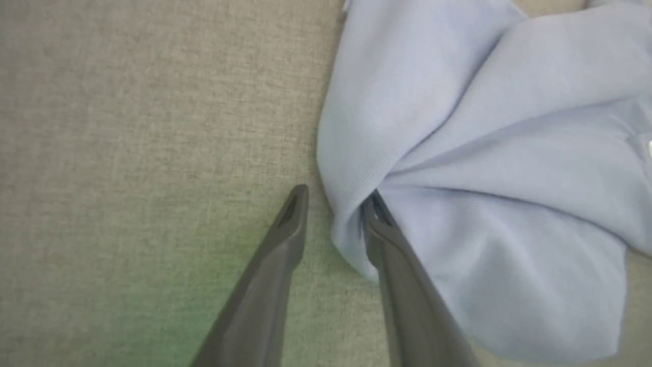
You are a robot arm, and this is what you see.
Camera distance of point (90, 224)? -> Close to 8.9 cm.
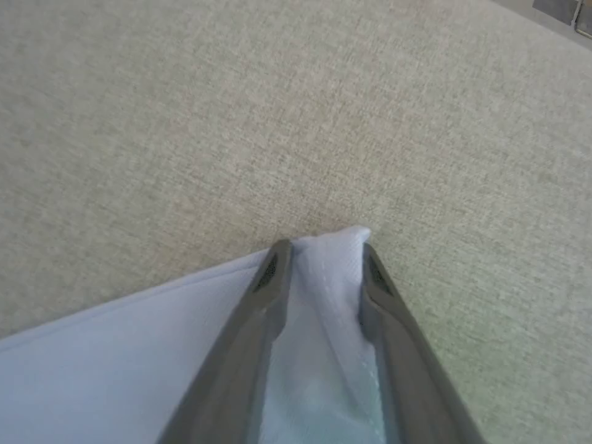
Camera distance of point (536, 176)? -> Close to 10.6 cm.
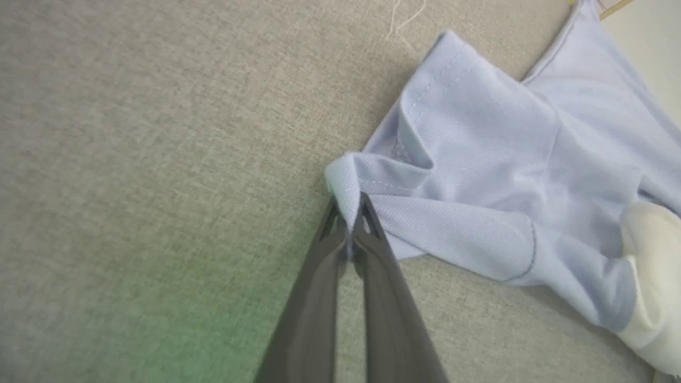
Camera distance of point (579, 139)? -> Close to 15.3 cm.
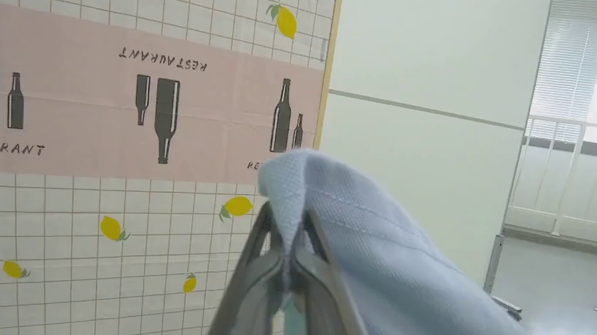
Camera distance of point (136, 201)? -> Close to 74.3 cm.
